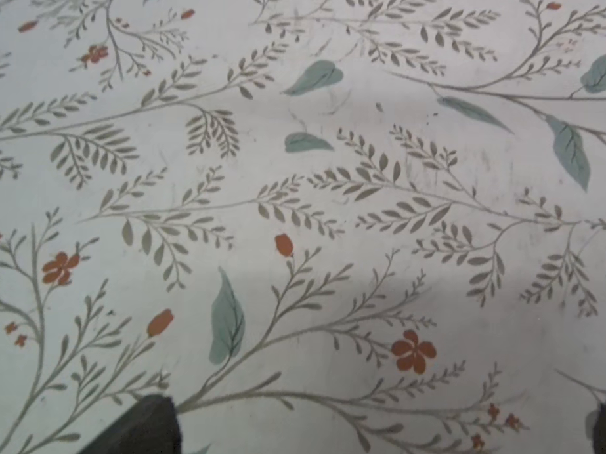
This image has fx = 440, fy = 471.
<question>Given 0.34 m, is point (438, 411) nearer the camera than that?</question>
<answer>yes</answer>
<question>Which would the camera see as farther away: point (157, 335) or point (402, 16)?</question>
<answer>point (402, 16)</answer>
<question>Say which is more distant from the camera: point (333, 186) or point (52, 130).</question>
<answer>point (52, 130)</answer>
